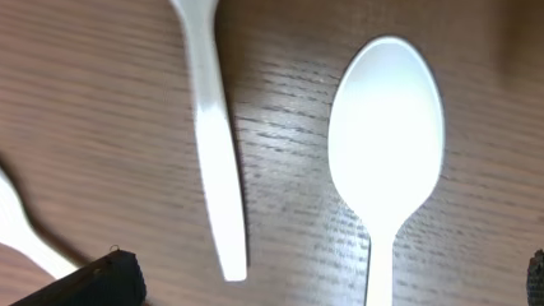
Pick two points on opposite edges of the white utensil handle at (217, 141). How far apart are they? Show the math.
Actual size: about 1.3 cm
Endpoints: (197, 144), (232, 139)
Size in pixels = sqrt((232 - 197)^2 + (144 - 139)^2) = 35 px
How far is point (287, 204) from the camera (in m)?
0.15
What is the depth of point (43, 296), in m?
0.07
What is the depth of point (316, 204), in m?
0.15
